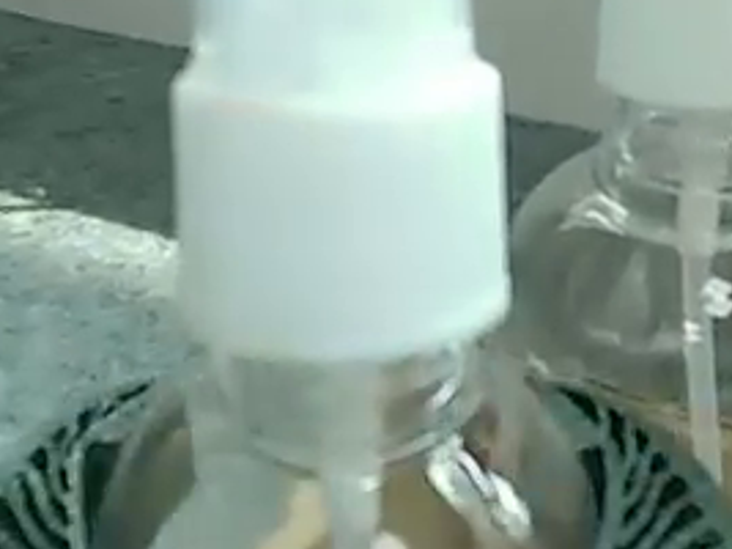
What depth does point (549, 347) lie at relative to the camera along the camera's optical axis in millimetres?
137

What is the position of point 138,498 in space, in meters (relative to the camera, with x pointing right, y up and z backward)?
(-0.019, -0.018, -0.105)

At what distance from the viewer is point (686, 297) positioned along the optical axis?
0.411 feet

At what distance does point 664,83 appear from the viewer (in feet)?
0.380

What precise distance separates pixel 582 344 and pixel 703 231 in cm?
1.9

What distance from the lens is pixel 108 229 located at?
29.9 centimetres

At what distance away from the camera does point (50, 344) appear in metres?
0.264

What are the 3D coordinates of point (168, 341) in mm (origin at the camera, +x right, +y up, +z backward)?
(-42, -14, -265)

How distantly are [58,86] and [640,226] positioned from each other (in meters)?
0.267

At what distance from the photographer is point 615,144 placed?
0.124m

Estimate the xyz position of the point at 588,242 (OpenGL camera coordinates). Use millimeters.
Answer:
(23, 3, -130)

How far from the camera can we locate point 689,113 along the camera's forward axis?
0.116 meters

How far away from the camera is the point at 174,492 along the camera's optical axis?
0.104m

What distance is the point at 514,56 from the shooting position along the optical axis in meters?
0.339
